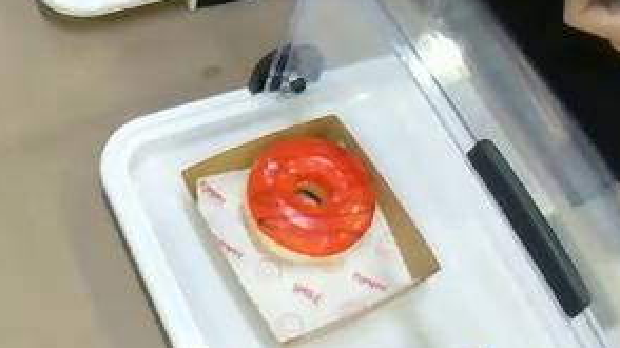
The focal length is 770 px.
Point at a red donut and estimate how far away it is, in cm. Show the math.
Location: (308, 188)
Edges: (247, 198), (374, 198)
Apparent size = 374 - 247 = 127 px
True size ≈ 8.7 cm
Depth = focal length · true size / apparent size = 770 · 8.7 / 127 = 52.7 cm
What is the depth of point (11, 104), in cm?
55.7
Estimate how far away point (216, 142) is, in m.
0.548
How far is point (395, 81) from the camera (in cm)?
59.9
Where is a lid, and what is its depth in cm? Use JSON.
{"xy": [378, 5], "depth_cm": 41.0}
